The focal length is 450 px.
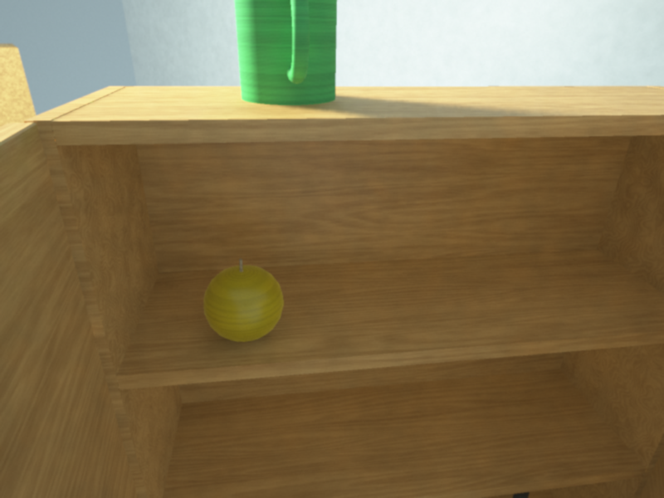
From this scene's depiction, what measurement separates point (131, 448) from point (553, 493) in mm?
572

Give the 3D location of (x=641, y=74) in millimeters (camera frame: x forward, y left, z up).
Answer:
(2064, -1419, 802)

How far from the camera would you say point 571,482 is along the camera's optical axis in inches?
18.00

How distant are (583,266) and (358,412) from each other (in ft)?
0.976

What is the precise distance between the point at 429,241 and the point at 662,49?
7.238ft

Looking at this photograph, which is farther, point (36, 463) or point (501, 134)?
point (501, 134)

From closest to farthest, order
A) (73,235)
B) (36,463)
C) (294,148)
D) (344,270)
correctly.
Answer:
(36,463) → (73,235) → (294,148) → (344,270)

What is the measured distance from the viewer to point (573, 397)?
1.813 ft

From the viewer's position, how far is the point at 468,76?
8.371ft

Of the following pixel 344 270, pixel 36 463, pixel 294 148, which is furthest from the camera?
pixel 344 270

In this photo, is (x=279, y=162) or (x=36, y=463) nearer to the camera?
(x=36, y=463)

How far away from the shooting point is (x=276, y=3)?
10.87 inches

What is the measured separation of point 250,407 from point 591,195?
0.452 metres

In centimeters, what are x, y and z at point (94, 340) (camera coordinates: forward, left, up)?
(30.2, 16.0, -6.2)

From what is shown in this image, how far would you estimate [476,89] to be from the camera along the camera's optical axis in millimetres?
400

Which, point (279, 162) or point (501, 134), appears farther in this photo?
point (279, 162)

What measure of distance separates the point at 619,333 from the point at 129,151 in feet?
1.438

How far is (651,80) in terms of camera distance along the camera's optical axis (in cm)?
205.0

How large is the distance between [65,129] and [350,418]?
413mm

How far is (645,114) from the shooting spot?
0.290m

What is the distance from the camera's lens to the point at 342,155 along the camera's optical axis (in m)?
0.429

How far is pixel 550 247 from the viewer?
51.0 centimetres

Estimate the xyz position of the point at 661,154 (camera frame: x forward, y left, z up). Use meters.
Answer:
(0.428, -0.314, 0.090)
